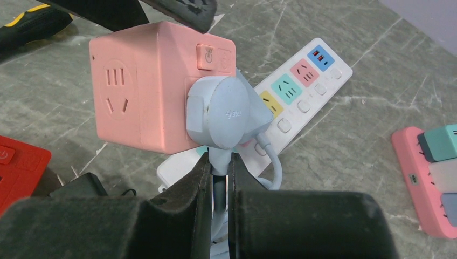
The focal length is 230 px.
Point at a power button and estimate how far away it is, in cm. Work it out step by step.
Pixel: (207, 62)
Endpoints: (206, 45), (206, 69)
Size in the image = 69 - 45 = 24 px
Actual size ≈ 1.2 cm
Distance = focal length × actual size / size in the image = 230 × 1.2 / 24 = 11.5 cm
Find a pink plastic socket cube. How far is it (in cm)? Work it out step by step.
Pixel: (151, 59)
Endpoints: (159, 23), (172, 153)
Size in the image = √((172 - 159)² + (153 - 23)²) = 131 px
Actual size ≈ 5.7 cm
Distance = focal length × actual size / size in the image = 230 × 5.7 / 131 = 10.0 cm
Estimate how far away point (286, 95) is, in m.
0.30
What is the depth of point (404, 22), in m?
0.47
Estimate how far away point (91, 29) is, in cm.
29.1
